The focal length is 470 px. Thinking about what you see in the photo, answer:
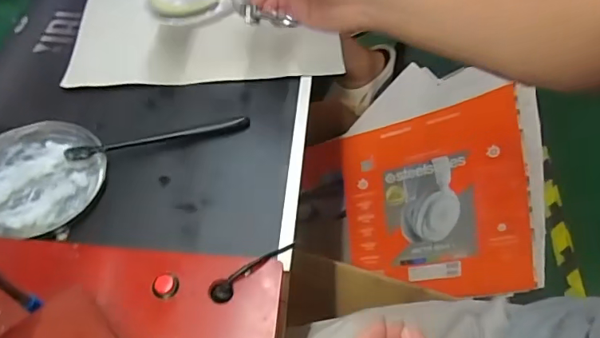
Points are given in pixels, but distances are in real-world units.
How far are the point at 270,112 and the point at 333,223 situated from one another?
1.959 feet

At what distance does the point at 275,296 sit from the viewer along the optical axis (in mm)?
318

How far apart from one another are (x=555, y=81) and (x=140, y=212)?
1.275 feet

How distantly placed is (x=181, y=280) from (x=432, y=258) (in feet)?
2.22

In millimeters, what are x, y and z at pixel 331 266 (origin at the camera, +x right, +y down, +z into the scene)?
(54, 173, 815)

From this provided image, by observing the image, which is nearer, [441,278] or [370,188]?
[441,278]

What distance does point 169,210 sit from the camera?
1.343ft

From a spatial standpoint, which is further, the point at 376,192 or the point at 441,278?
the point at 376,192

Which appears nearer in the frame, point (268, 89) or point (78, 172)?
point (78, 172)

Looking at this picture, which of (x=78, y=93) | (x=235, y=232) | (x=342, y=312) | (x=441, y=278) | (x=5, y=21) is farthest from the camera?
(x=441, y=278)

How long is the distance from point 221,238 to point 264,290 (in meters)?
0.08

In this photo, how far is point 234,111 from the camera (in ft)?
1.57

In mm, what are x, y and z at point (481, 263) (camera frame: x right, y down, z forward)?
(313, 165, 814)

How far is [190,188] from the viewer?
42.1 cm

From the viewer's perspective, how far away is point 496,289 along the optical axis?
0.78 meters

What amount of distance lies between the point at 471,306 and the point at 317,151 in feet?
2.11

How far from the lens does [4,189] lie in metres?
0.41

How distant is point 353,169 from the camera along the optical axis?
105.8 cm

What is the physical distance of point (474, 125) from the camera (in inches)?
35.48

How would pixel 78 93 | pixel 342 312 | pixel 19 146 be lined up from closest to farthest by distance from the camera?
1. pixel 19 146
2. pixel 78 93
3. pixel 342 312

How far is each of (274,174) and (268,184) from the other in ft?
0.04

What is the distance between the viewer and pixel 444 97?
99.7 centimetres

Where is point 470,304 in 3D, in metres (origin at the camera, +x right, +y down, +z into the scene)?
(0.185, 0.149, 0.511)
